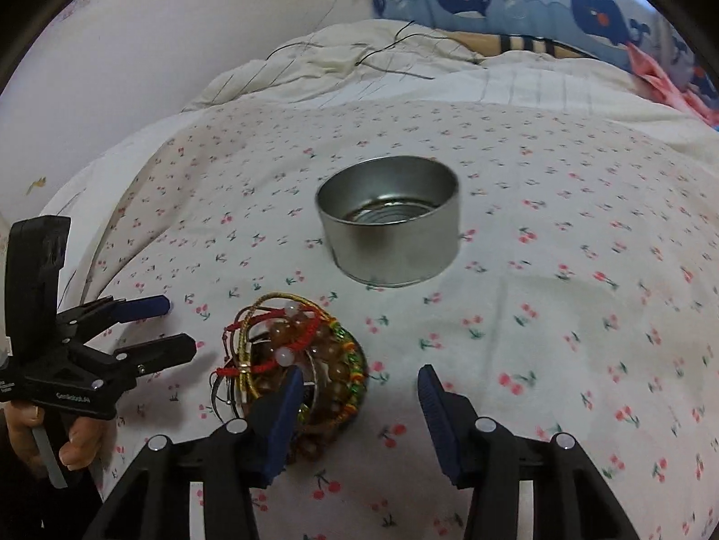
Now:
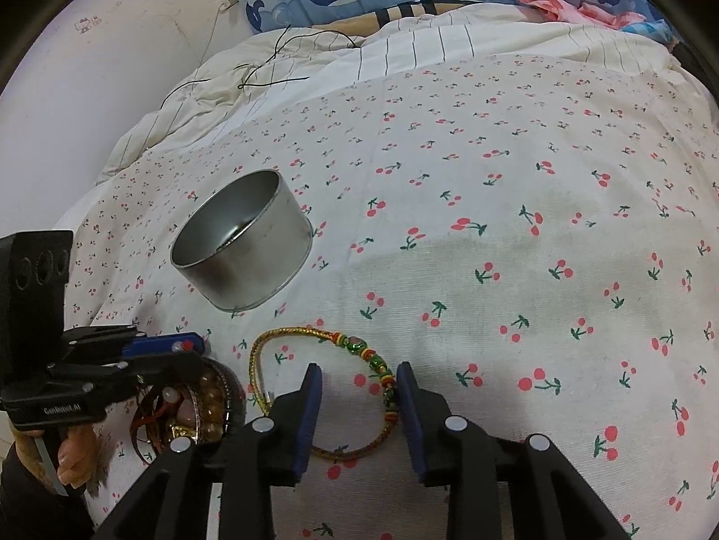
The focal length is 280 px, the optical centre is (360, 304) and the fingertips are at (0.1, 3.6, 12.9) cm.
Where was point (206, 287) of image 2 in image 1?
[350, 250]
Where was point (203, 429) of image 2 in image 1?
[324, 391]
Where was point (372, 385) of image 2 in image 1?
[515, 386]
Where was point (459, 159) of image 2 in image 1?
[592, 219]
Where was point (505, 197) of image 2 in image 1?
[628, 266]
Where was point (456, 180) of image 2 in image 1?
[592, 238]
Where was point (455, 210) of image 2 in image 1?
[592, 263]
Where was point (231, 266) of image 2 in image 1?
[395, 241]
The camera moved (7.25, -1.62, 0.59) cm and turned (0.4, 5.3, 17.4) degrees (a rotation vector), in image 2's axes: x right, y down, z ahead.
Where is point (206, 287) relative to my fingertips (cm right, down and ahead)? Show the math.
Match in image 1: (350, 250)
Lens distortion: too large to triangulate
Depth by eye: about 16.6 cm
Right of the camera: about -10.2 cm
Down from the camera: about -1.1 cm
Offset = (right, down, depth) - fingertips = (-10.2, -1.1, 16.6) - (0.1, 3.6, 12.9) = (-10.3, -4.7, 3.7) cm
Between the fingers? no
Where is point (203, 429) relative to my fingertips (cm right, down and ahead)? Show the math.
Match in image 1: (324, 391)
Lens distortion: too large to triangulate
Depth by eye: about 12.6 cm
Right of the camera: about -8.7 cm
Down from the camera: about 6.9 cm
Offset = (right, down, depth) - fingertips = (-8.7, 6.9, 12.6) - (0.1, 3.6, 12.9) = (-8.8, 3.3, -0.3) cm
Between the fingers? no
